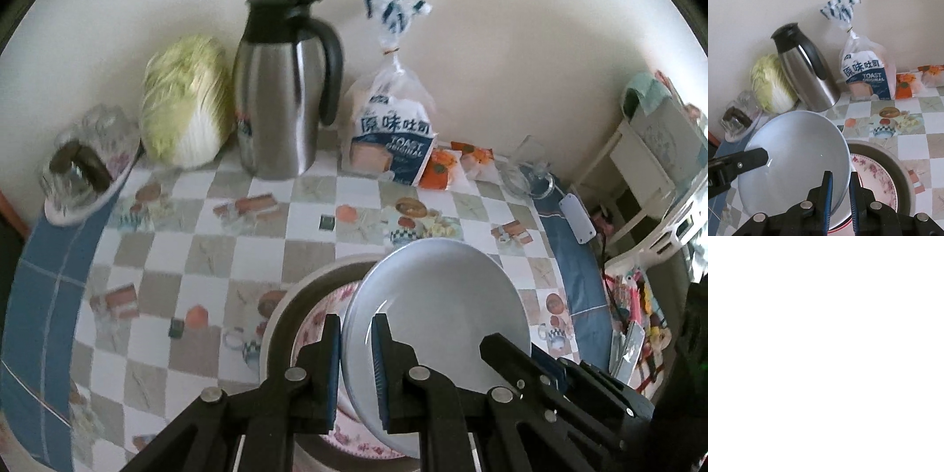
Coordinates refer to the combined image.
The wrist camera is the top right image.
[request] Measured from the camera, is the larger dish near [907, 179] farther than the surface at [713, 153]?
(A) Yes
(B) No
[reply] B
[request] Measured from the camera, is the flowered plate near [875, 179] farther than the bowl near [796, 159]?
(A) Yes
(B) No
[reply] A
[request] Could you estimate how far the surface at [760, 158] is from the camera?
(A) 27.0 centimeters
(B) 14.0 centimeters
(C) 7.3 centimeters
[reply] B
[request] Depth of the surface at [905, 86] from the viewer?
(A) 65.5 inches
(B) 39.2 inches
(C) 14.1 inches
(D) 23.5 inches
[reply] C
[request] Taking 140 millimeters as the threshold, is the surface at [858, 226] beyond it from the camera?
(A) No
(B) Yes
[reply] A
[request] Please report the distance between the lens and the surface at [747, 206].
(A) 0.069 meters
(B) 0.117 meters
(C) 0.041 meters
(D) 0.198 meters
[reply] B
